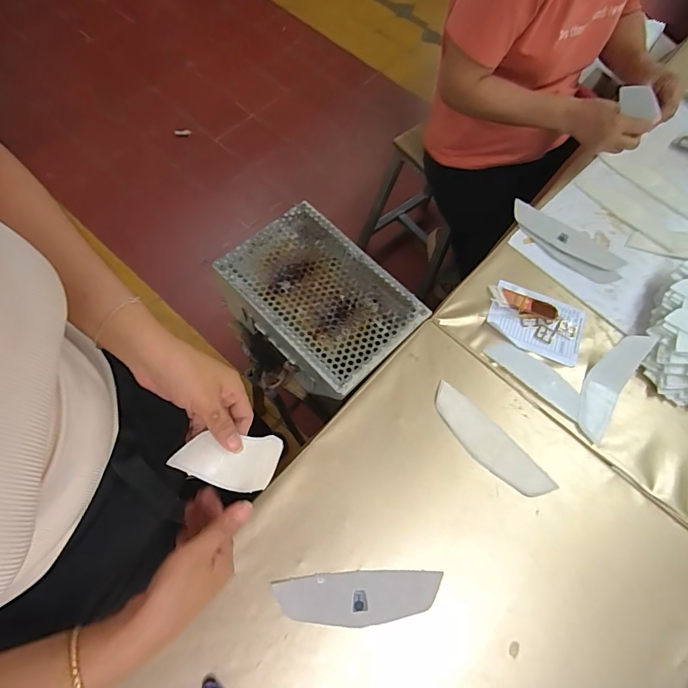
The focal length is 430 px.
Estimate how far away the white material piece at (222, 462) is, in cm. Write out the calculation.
Endpoints: (168, 460), (277, 466)
True size: about 10.7 cm
Size in pixels = sqrt((277 - 168)^2 + (466 - 460)^2) = 109 px
Depth = focal length * true size / size in pixels = 430 * 10.7 / 109 = 42.2 cm
